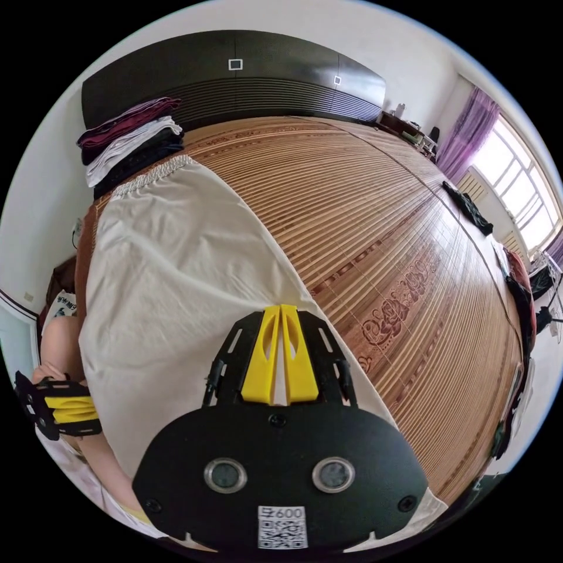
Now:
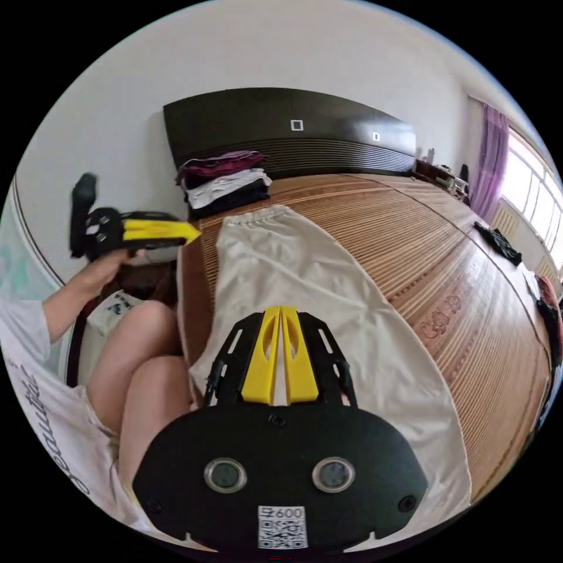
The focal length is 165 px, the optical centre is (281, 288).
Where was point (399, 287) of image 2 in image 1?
[339, 265]
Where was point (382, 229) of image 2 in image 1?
[324, 177]
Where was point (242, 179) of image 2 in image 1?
[143, 135]
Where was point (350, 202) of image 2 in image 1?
[286, 144]
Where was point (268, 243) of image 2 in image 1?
[150, 216]
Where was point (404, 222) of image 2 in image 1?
[357, 170]
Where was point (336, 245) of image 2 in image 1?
[243, 207]
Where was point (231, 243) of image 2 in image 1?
[109, 225]
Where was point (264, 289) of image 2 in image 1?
[134, 293]
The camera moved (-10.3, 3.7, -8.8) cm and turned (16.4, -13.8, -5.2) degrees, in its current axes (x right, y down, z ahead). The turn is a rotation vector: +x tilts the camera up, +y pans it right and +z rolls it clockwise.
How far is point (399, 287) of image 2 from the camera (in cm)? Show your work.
Match in image 1: (339, 265)
Lens distortion: too large to triangulate
Estimated depth ~ 26.9 cm
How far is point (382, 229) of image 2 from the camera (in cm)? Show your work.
Match in image 1: (324, 177)
Lens distortion: too large to triangulate
Estimated depth ~ 38.9 cm
